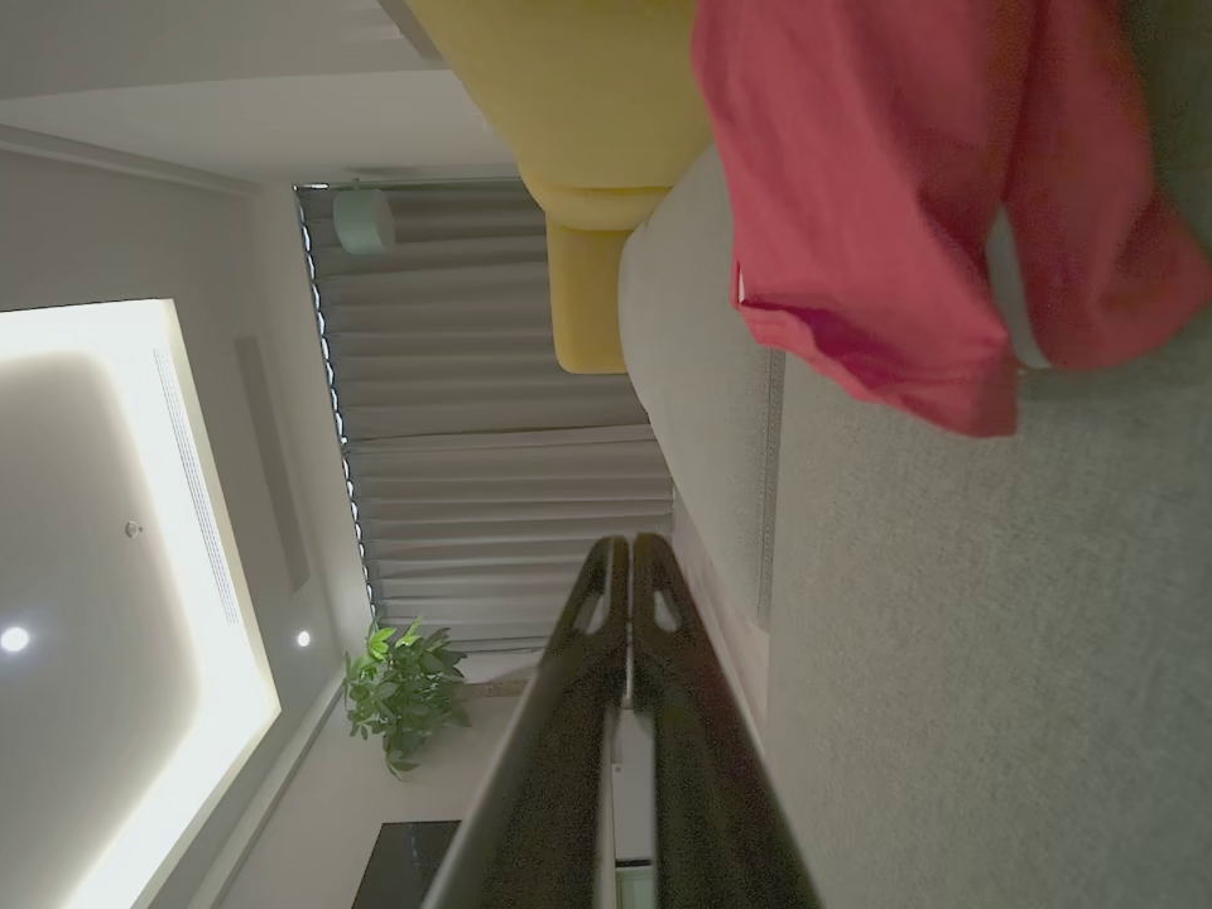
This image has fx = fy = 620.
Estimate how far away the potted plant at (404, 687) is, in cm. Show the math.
True span ≈ 70.4 cm
Endpoints: (351, 730), (452, 650)
Span in pixels = sqrt((452 - 351)^2 + (730 - 650)^2) = 129 px
Depth = focal length * true span / span in pixels = 620 * 70.4 / 129 = 338.4 cm
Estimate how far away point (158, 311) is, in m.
2.659
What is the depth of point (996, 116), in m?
0.116
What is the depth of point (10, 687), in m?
2.097
